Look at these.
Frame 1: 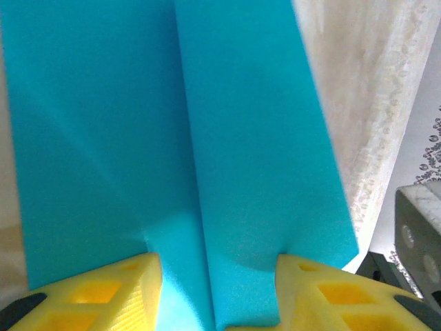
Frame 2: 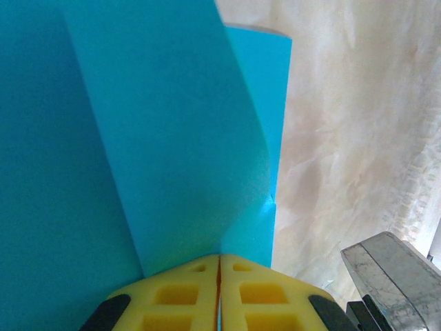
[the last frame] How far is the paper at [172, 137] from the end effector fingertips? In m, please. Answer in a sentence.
Measured at the fingertips, my distance to the paper at [172, 137] is 0.050 meters.
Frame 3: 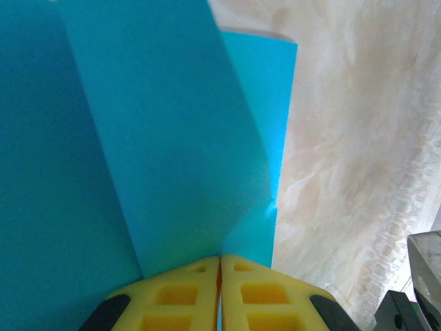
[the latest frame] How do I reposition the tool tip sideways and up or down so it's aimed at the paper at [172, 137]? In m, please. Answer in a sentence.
To center the paper at [172, 137] on the tool axis, the gripper moves 0.011 meters left and 0.049 meters up.
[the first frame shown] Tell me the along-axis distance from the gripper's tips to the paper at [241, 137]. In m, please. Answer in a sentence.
Along the tool axis, the paper at [241, 137] sits beyond the tool tip by 0.011 meters.
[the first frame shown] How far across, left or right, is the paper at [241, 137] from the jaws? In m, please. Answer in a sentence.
Measured left/right from the fingertips, the paper at [241, 137] sits 0.007 meters right.
